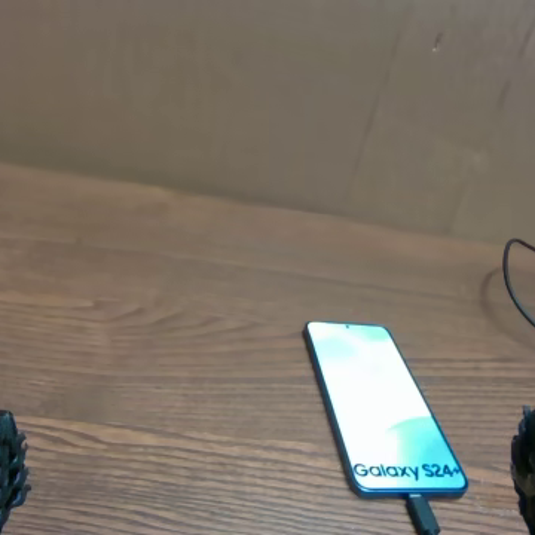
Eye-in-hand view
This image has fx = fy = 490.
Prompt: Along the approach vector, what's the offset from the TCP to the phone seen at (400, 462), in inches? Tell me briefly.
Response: 5.6 inches in the pointing direction.

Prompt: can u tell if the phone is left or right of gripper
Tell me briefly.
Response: I'm going with right.

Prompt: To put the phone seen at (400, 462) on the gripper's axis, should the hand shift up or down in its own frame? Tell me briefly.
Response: The gripper should go down.

